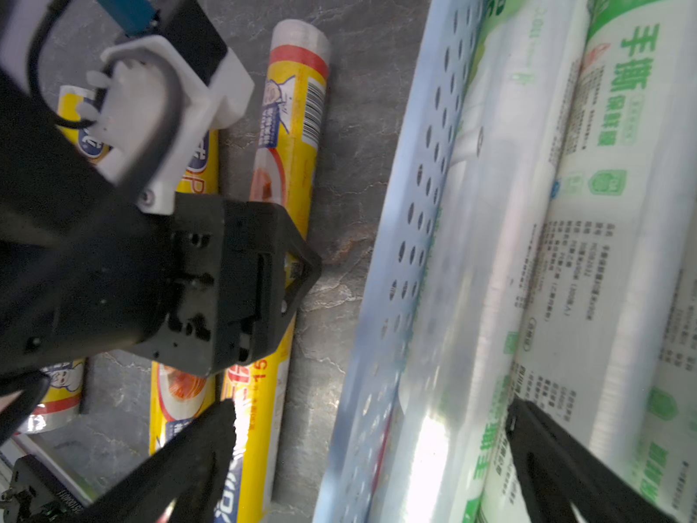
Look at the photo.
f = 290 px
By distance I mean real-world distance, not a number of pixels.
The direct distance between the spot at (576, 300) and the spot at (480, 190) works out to 0.056m.
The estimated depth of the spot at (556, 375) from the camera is 0.110m.
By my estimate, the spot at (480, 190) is 0.126m from the camera.
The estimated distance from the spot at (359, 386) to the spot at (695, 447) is 0.115m.
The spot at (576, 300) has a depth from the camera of 0.109m.
